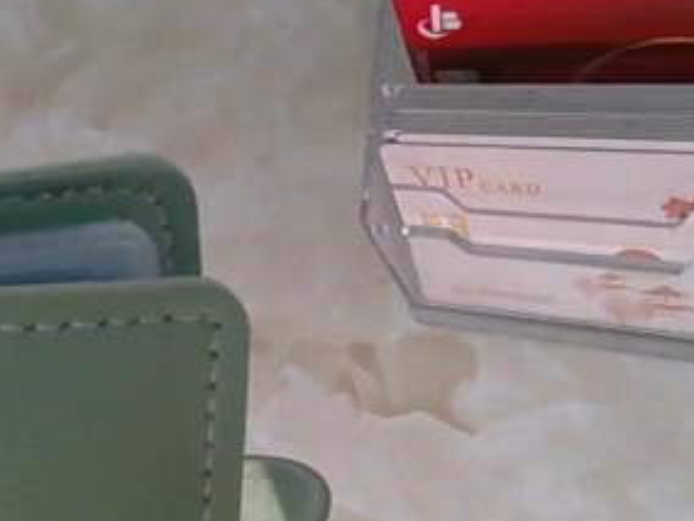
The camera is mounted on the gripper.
Operator: Find the distance between the surface at (360,262) and the camera. A rough figure will do. Use a full sentence.
Robot: The distance from the camera to the surface at (360,262) is 29 centimetres.
Operator: Distance of the surface at (365,478) from the lens? A rough figure will do. Use a full sentence.
Robot: Looking through the camera, the surface at (365,478) is about 28 centimetres away.
Operator: How distant is the surface at (240,292) from the surface at (157,111)? A rough figure will do. Use a full sentence.
Robot: Taking depth into account, the surface at (157,111) and the surface at (240,292) are 8 centimetres apart.
Operator: what depth is the surface at (157,111) at
A rough figure will do. Use a full sentence.
Robot: The camera sees the surface at (157,111) at a depth of 34 centimetres.
Operator: Range to the surface at (240,292)? A rough figure will do. Use a full sentence.
Robot: From the viewpoint of this photo, the surface at (240,292) is 31 centimetres away.
Operator: Tell me which of the surface at (428,174) and the surface at (135,387) sits nearer to the lens. Use a full sentence.
Robot: Comparing the surface at (428,174) and the surface at (135,387), the smaller distance from the camera belongs to the surface at (135,387).
Operator: From this vantage point, how far off is the surface at (509,485)? A rough figure will do. Use a full sentence.
Robot: The surface at (509,485) sits 26 centimetres from the camera.
Operator: Next, the distance between the surface at (509,485) and the surface at (135,387). A rough figure will do. Use a full sentence.
Robot: In the real scene, the surface at (509,485) and the surface at (135,387) are separated by 20 centimetres, point to point.
